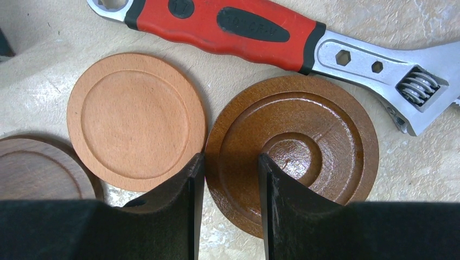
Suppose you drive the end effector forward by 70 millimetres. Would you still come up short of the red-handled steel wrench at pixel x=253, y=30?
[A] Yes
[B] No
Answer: [B]
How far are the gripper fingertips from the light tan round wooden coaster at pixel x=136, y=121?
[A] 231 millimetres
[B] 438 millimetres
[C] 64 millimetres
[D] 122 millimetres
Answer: [C]
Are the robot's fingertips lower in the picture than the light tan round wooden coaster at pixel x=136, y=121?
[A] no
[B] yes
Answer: [B]
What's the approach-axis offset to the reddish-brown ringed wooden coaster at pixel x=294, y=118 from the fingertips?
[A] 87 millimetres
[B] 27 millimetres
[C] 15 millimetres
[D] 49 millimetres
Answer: [C]
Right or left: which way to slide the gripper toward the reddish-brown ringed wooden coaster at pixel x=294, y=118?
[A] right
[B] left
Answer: [A]
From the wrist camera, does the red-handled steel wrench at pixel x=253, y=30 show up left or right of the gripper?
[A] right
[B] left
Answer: [A]
